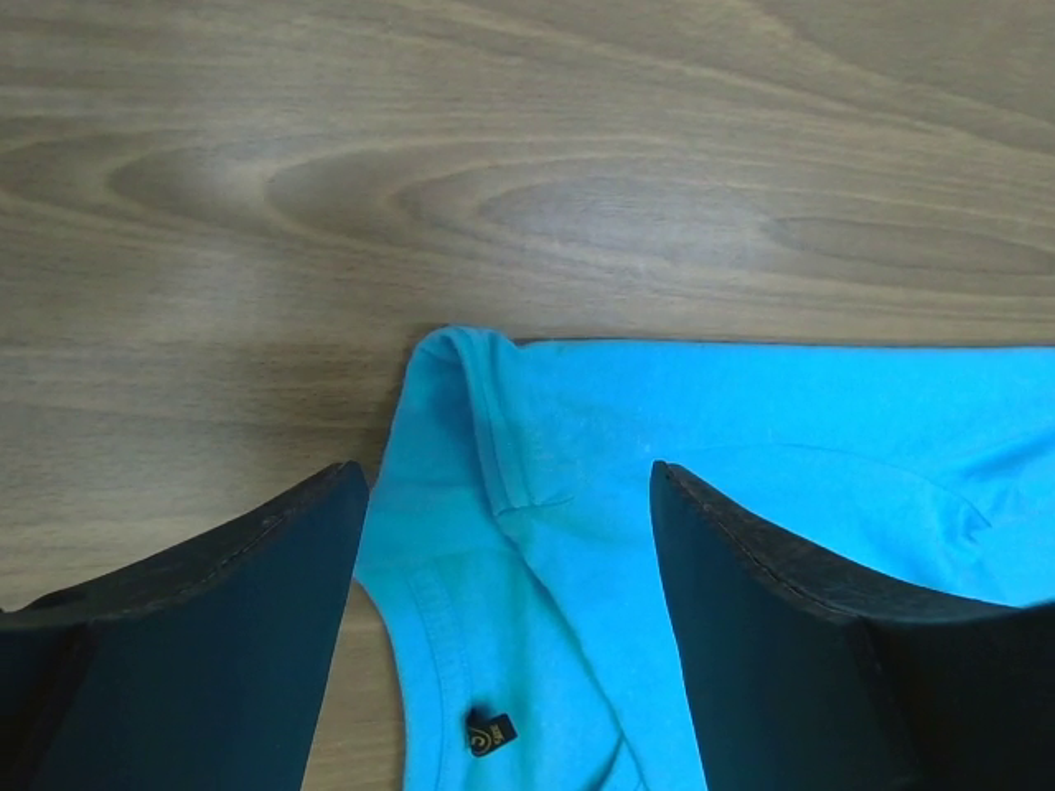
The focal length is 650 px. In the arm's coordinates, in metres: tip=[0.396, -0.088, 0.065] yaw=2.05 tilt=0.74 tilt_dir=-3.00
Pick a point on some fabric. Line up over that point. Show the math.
Fabric: pixel (506, 556)
Where the gripper would land: (475, 439)
Error right in the image ≈ 0.013 m
Error up in the image ≈ -0.043 m
Image right, in the arm's axes = (cos(yaw), sin(yaw)) = (cos(2.05), sin(2.05)) = (-0.461, 0.887)
Image up, in the arm's axes = (-sin(yaw), cos(yaw)) = (-0.887, -0.461)
Move = error right * image right + error up * image up = 0.013 * (-0.461, 0.887) + (-0.043) * (-0.887, -0.461) = (0.032, 0.031) m
New position = tip + move = (0.396, -0.088) + (0.032, 0.031) = (0.428, -0.057) m
Length of the move = sqrt(0.032^2 + 0.031^2) = 0.045 m
Lined up to begin with (within 0.02 m)? 0.045 >= 0.02, so no
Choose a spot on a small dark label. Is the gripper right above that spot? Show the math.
Small dark label: pixel (488, 734)
Where the gripper would land: (475, 439)
Error right in the image ≈ 0.005 m
Error up in the image ≈ -0.105 m
Image right, in the arm's axes = (cos(yaw), sin(yaw)) = (cos(2.05), sin(2.05)) = (-0.461, 0.887)
Image up, in the arm's axes = (-sin(yaw), cos(yaw)) = (-0.887, -0.461)
Move = error right * image right + error up * image up = 0.005 * (-0.461, 0.887) + (-0.105) * (-0.887, -0.461) = (0.091, 0.053) m
New position = tip + move = (0.396, -0.088) + (0.091, 0.053) = (0.487, -0.035) m
Length of the move = sqrt(0.091^2 + 0.053^2) = 0.105 m
Lined up (within 0.02 m)? 0.105 >= 0.02, so no
